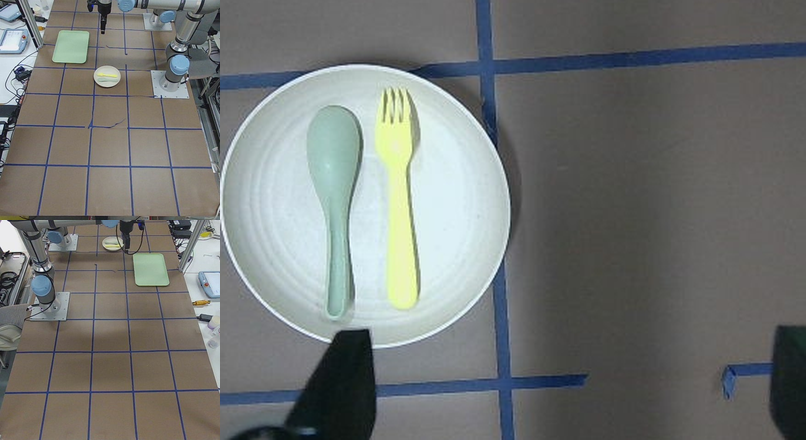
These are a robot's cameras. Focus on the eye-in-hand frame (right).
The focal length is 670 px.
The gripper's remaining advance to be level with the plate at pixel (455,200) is 0.317 m.
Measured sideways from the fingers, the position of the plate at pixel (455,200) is 0.067 m left.
